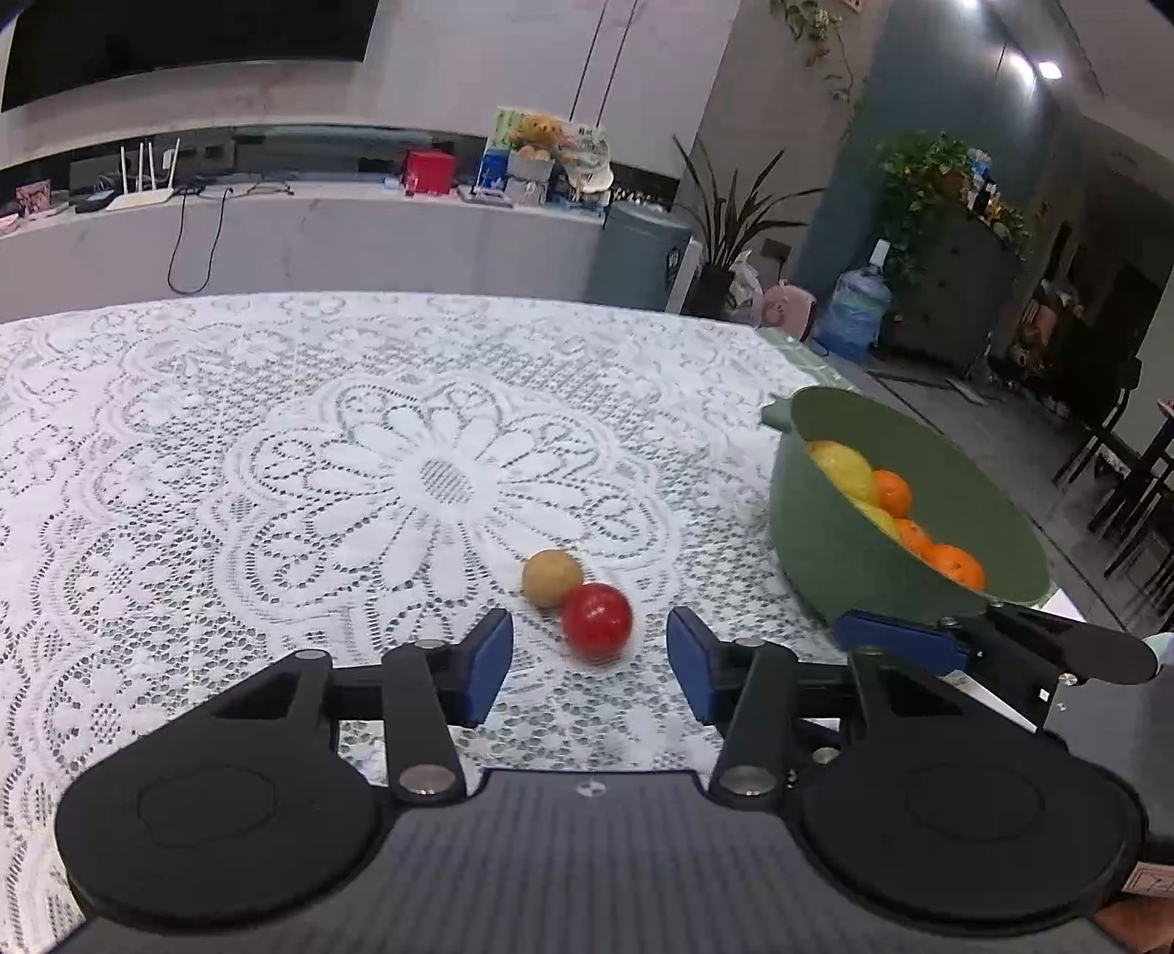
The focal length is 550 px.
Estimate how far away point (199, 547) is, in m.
0.205
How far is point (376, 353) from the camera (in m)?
0.380
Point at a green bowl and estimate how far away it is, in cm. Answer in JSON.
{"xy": [837, 557], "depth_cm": 23.7}
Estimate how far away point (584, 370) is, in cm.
43.9
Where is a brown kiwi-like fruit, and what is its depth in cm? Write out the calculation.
Position in the image: (551, 579)
Endpoints: (527, 601), (571, 554)
Span in the image = √((571 − 527)² + (601 − 554)²) = 64 px
Actual span ≈ 2.8 cm
Distance from the camera = focal length × actual span ÷ span in the image = 550 × 2.8 ÷ 64 = 24.1 cm
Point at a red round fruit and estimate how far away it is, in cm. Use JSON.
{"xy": [599, 621], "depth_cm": 21.7}
